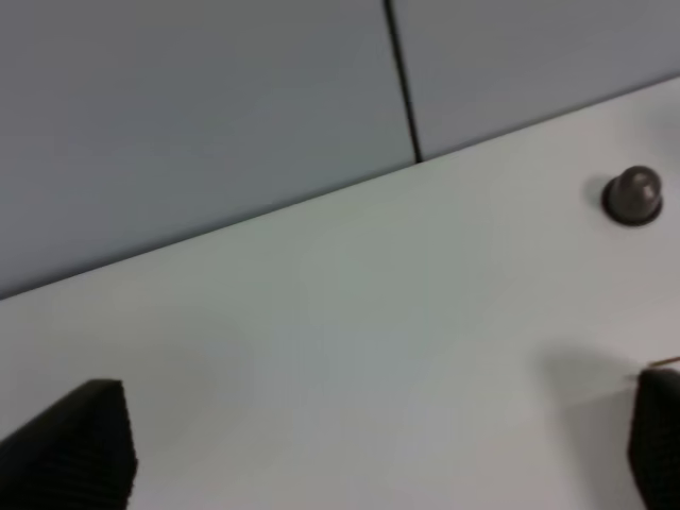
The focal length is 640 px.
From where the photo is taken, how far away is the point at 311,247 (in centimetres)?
41.7

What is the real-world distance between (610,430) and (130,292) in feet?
0.991

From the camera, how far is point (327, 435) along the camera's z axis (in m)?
0.372

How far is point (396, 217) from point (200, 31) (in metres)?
0.171

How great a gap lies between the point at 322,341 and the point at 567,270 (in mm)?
153

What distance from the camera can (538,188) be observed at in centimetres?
40.6

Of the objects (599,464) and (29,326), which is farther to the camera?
(29,326)

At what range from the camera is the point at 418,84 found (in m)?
0.357

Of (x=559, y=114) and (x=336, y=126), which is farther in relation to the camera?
(x=559, y=114)

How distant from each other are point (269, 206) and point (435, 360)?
149 mm

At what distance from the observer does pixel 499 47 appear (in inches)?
13.58

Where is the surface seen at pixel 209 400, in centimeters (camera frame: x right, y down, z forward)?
(-8.2, 8.5, 39.1)

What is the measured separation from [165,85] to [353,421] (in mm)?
209

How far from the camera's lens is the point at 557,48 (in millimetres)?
361

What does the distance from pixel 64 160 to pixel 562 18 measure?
0.277 meters

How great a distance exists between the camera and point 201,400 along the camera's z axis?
39.2cm

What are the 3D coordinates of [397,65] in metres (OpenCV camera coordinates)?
(0.027, -0.102, 0.341)

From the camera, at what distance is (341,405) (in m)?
0.377

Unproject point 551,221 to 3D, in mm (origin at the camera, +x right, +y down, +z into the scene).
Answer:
(126, -23, 397)

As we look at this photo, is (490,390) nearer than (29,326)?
Yes

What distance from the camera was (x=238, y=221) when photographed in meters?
0.437
